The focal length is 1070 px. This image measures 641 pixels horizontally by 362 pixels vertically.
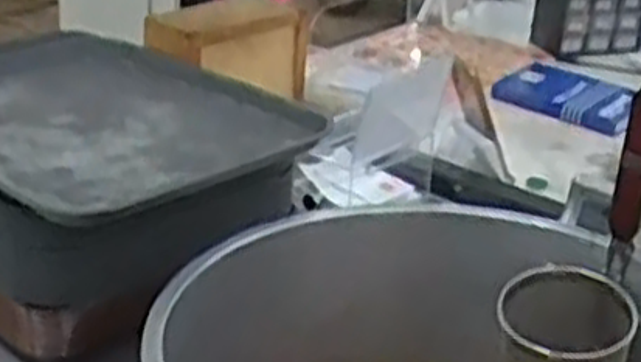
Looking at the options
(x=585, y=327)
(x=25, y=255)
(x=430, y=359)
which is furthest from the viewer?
(x=430, y=359)

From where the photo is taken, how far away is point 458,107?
53.98 inches

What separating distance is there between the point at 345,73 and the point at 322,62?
51 millimetres

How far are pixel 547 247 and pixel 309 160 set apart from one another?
379mm

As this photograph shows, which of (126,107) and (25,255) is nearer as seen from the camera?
(25,255)

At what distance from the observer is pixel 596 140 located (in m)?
1.384

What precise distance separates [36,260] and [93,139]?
0.522ft

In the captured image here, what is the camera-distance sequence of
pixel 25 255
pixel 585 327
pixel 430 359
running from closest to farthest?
1. pixel 585 327
2. pixel 25 255
3. pixel 430 359

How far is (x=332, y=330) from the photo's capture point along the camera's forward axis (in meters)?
1.123

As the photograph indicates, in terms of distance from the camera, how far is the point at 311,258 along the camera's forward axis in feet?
3.529

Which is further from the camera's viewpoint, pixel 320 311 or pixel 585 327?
pixel 320 311

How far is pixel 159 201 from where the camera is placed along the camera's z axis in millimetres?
1022

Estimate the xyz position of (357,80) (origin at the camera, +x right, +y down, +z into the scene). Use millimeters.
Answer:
(57, -154, 1630)

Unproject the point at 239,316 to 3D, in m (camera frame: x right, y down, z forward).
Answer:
(-0.085, 0.142, 1.124)

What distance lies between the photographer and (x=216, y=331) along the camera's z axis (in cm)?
113.3

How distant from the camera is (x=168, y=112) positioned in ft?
3.830

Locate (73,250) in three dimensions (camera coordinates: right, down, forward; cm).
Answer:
(-23.6, 6.7, 102.0)

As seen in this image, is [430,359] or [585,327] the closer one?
[585,327]

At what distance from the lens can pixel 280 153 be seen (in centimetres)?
106.6

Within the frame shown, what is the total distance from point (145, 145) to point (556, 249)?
41.7 cm

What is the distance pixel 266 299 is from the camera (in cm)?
110.9

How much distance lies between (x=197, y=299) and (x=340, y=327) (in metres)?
0.152

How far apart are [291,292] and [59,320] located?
239 millimetres
